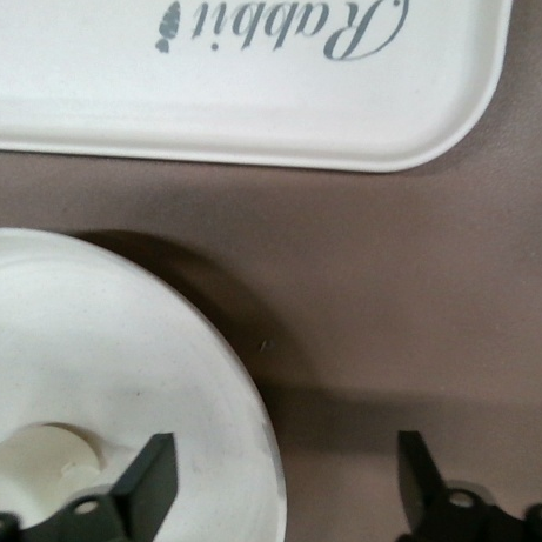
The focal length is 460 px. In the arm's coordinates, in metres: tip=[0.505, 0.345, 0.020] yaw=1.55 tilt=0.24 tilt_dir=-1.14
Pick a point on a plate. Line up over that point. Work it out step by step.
Plate: pixel (59, 333)
Going straight down, the gripper lands at: (301, 417)
Offset right in the picture ≈ -0.105 m
Offset up in the picture ≈ 0.031 m
Picture right, in the arm's axes = (cos(yaw), sin(yaw)) = (cos(1.55), sin(1.55)) = (0.021, 1.000)
Picture up, in the arm's axes = (-sin(yaw), cos(yaw)) = (-1.000, 0.021)
Move = offset right × picture right + offset up × picture up = -0.105 × (0.021, 1.000) + 0.031 × (-1.000, 0.021) = (-0.033, -0.104) m
Target = tip + move = (0.505, 0.345) + (-0.033, -0.104) = (0.472, 0.241) m
Distance to move = √((-0.033)² + (-0.104)²) = 0.109 m
Lined up before the move (within 0.02 m)? 0.109 ≥ 0.02, so no
